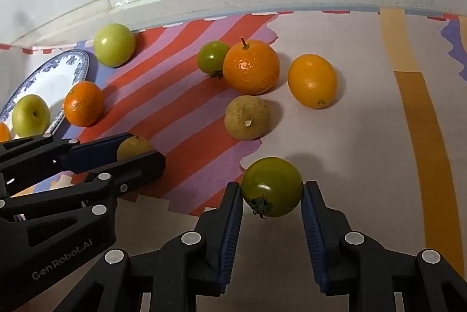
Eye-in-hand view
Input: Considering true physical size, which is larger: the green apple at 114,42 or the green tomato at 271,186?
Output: green apple
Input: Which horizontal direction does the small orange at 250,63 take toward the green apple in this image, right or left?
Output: left
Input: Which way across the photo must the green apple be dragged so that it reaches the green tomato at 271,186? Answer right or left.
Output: right
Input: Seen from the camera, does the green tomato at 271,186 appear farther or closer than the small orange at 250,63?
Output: closer
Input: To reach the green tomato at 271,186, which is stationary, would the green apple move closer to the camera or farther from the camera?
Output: closer
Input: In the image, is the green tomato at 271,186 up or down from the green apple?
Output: down
